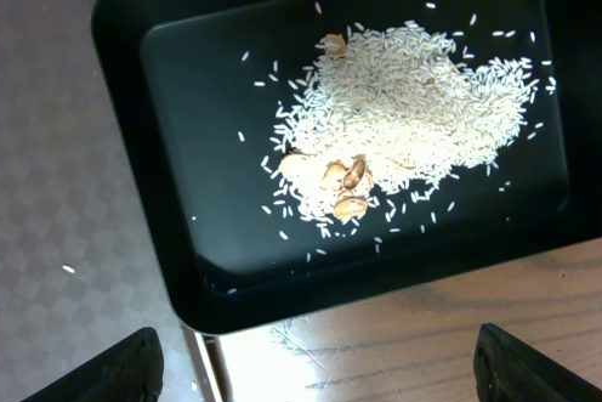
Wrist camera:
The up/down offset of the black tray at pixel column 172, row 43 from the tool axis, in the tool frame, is 6.8 centimetres up.
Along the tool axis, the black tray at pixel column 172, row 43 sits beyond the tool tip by 17.8 centimetres.
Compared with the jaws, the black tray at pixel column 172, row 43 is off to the left.
